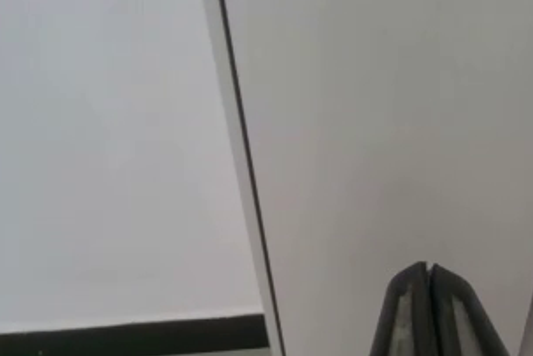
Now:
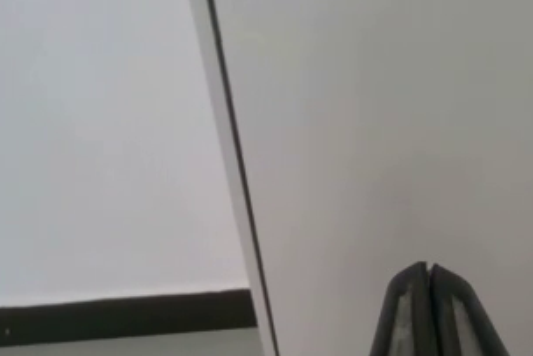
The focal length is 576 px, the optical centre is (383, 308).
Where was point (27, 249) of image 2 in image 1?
[61, 281]
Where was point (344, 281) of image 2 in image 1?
[348, 325]
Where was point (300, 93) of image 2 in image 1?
[315, 185]
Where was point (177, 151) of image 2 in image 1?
[199, 197]
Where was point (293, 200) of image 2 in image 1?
[307, 264]
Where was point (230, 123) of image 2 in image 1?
[259, 209]
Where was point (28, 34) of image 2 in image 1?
[73, 102]
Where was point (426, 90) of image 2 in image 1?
[416, 180]
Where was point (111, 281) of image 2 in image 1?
[135, 308]
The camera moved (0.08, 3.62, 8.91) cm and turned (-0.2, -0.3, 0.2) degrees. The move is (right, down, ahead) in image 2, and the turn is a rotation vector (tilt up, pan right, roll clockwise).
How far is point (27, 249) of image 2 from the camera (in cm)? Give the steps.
In image 1: (61, 281)
Lens distortion: small
With the camera's turn undone = (61, 281) rotated by (0.2, 0.3, -0.2) degrees = (65, 280)
Disparity in x = 65 - 27 = 38 px
Pixels from centre = 65 - 383 = -318 px
Depth = (focal length · move right - pixels from centre · move ahead) / disparity = (576 · 0.08 - (-318) · 8.91) / 38 = (46.08 - (-2833.38)) / 38 = 2879.46 / 38 = 75.8 cm
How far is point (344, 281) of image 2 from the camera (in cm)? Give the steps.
In image 1: (348, 325)
Lens distortion: small
With the camera's turn undone = (348, 325) rotated by (0.2, 0.3, -0.2) degrees = (351, 323)
Disparity in y = 323 - 281 = 42 px
Pixels from centre = 323 - 308 = 15 px
Depth = (focal length · move down - pixels from centre · move ahead) / disparity = (576 · 3.62 - 15 · 8.91) / 42 = (2085.12 - 133.65) / 42 = 1951.47 / 42 = 46.5 cm
